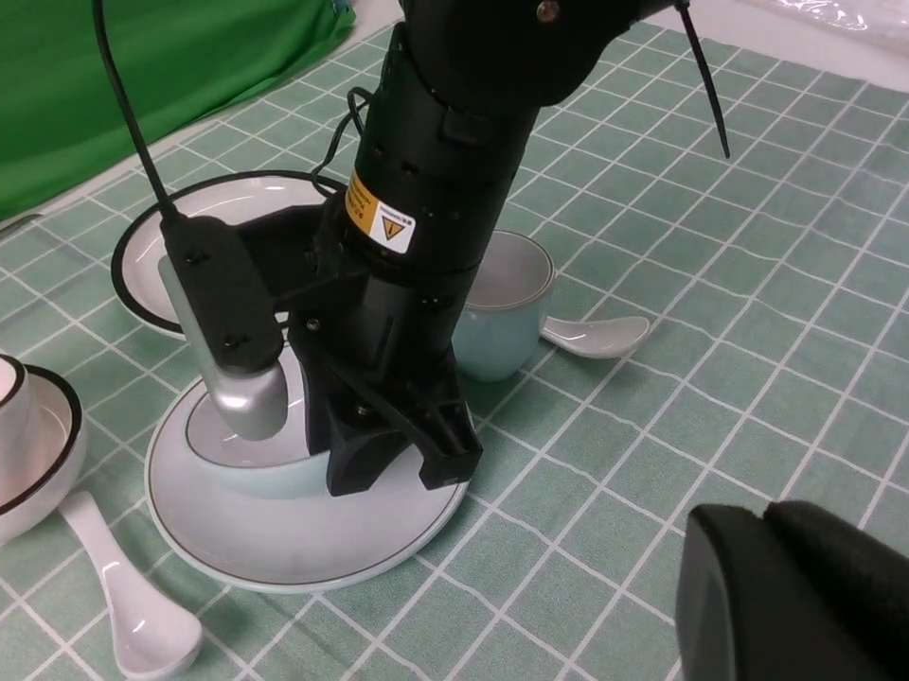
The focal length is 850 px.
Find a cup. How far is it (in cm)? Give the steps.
Pixel: (503, 318)
Edges: (478, 382), (532, 240)
Apparent size = sqrt((532 - 478)**2 + (382 - 240)**2) = 152 px
True size ~ 9.1 cm
Depth = focal length * true size / apparent size = 850 * 9.1 / 152 = 50.9 cm
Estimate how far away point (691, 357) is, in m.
0.539
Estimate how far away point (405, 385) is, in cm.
35.2
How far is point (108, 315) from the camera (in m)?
0.587
